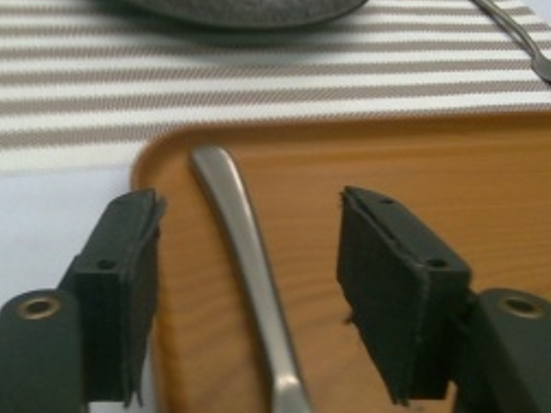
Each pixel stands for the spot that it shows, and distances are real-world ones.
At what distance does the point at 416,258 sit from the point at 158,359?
8.4cm

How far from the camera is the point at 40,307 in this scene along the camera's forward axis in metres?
0.064

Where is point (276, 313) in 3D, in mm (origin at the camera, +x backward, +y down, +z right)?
(-154, 34, 0)

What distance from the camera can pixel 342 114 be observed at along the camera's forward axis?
250mm

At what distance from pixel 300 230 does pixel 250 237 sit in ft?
0.079

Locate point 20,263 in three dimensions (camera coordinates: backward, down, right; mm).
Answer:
(-153, 20, -88)

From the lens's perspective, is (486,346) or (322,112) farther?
(322,112)

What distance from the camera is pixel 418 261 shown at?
0.257ft

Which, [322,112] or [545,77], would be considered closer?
[322,112]

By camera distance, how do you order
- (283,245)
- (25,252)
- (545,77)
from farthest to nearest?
(545,77), (283,245), (25,252)

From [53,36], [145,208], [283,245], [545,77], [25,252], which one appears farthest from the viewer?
[545,77]

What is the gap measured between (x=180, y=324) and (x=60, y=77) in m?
0.146

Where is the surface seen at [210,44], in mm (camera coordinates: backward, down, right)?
(-268, -93, -38)

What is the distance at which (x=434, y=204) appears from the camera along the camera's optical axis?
8.50 inches

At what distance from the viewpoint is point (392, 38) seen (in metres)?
0.316

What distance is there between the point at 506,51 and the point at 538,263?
0.188 metres

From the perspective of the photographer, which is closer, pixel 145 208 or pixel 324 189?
pixel 145 208

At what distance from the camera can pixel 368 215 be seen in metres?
0.096

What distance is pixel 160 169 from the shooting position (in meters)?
0.189

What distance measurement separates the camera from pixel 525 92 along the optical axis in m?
0.304

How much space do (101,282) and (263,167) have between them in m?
0.143

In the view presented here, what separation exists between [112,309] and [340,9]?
0.260 metres

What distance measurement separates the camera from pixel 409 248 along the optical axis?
8.2cm
